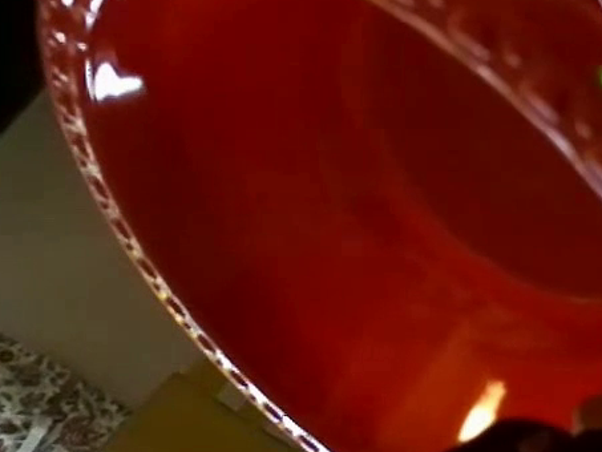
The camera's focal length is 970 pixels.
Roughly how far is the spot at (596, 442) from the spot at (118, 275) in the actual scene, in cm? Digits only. 131
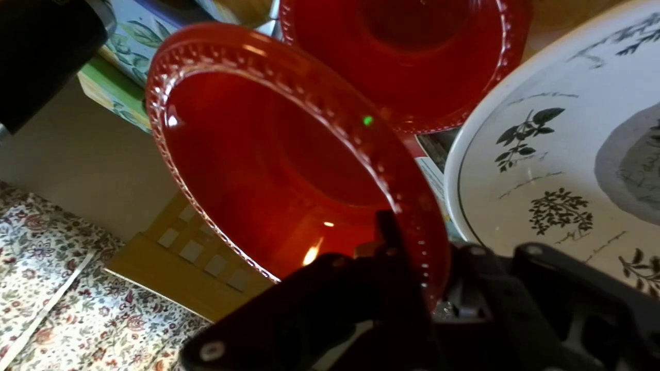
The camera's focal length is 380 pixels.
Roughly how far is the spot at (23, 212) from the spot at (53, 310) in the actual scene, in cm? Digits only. 31
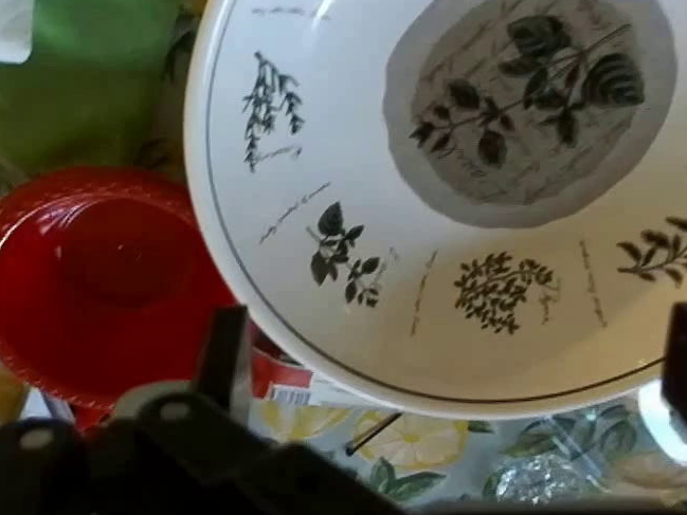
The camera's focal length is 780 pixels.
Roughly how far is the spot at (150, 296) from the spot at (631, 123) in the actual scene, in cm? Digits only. 27
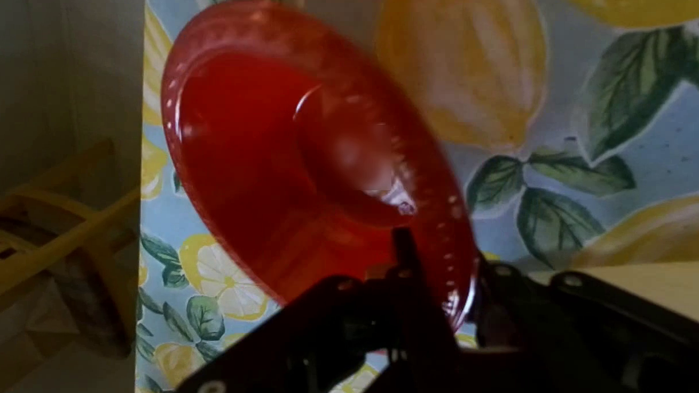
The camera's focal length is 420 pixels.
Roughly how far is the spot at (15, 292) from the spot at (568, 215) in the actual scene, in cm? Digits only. 133
